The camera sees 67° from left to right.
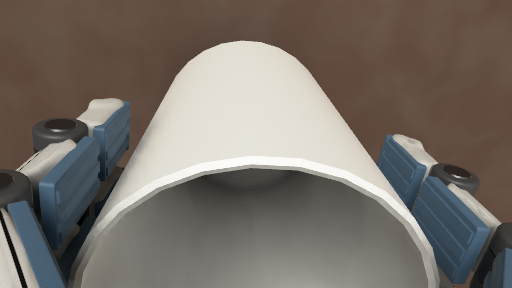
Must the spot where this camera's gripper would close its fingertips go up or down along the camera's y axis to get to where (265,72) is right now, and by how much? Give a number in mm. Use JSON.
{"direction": "up", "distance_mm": 44}

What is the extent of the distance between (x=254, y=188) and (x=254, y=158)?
0.175 m

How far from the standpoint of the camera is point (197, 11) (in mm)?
256

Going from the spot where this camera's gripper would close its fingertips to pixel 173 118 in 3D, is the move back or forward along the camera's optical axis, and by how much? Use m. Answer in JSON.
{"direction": "back", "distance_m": 0.024}

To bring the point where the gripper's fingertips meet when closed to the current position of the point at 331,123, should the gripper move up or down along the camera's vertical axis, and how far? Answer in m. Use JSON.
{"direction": "up", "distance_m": 0.022}

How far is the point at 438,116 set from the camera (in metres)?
0.296

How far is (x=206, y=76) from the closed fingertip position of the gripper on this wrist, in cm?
4.9

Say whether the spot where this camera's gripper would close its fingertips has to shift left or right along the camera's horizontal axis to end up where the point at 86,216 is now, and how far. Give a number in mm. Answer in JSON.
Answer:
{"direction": "left", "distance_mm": 54}

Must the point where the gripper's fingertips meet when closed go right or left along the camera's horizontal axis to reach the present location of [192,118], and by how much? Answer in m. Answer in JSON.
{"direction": "left", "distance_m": 0.018}

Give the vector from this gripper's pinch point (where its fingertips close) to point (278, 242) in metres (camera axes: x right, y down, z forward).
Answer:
(0.012, 0.036, 0.055)

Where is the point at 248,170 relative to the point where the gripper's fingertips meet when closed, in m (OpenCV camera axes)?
(-0.004, 0.002, 0.102)

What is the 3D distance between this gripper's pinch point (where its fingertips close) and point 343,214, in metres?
0.054

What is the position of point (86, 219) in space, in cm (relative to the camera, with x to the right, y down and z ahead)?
(-5.3, 2.4, 12.1)

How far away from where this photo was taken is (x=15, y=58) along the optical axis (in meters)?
0.262

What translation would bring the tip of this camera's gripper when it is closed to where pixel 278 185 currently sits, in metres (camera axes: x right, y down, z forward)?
(0.015, 0.012, 0.104)

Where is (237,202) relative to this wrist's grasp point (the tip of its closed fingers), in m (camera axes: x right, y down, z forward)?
(-0.011, 0.021, 0.094)

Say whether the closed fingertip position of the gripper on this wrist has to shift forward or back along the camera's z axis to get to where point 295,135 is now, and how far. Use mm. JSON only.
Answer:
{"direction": "back", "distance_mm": 51}

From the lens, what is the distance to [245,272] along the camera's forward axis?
0.187m

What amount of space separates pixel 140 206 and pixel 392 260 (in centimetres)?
10.2

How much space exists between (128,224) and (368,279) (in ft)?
0.305
